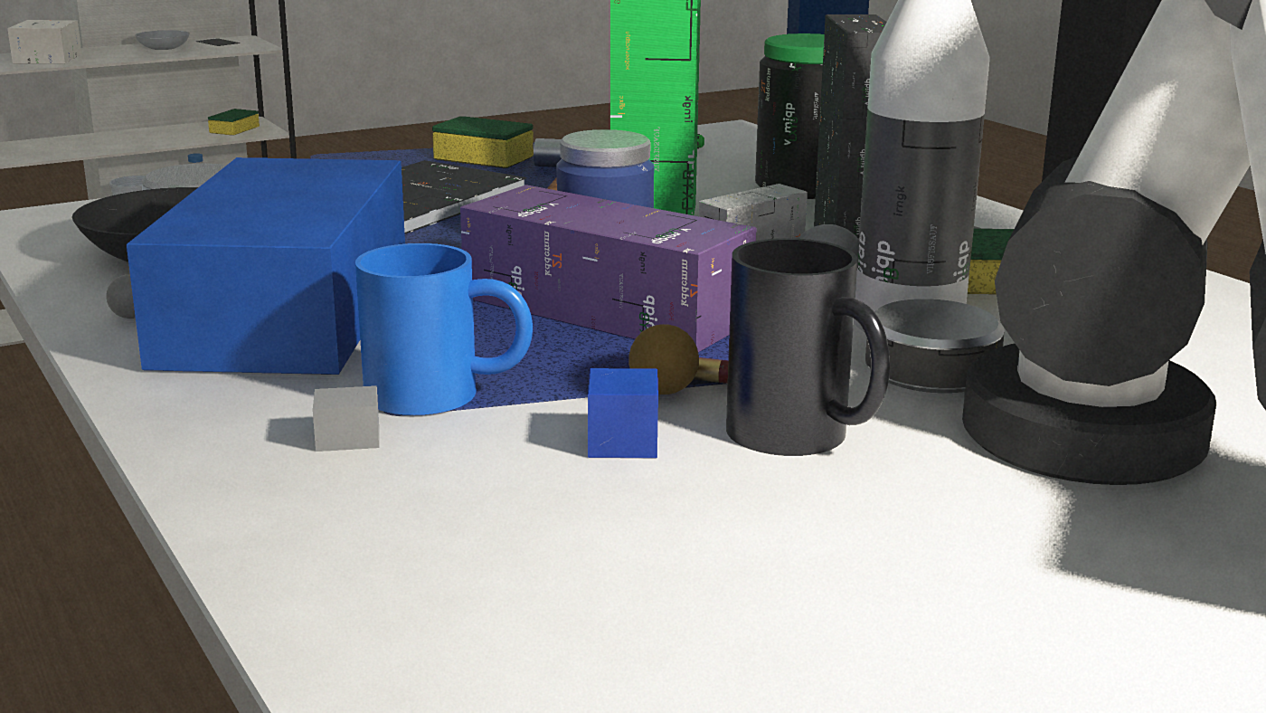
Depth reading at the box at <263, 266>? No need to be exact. 89 cm
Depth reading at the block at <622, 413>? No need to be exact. 80 cm
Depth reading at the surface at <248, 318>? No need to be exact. 90 cm
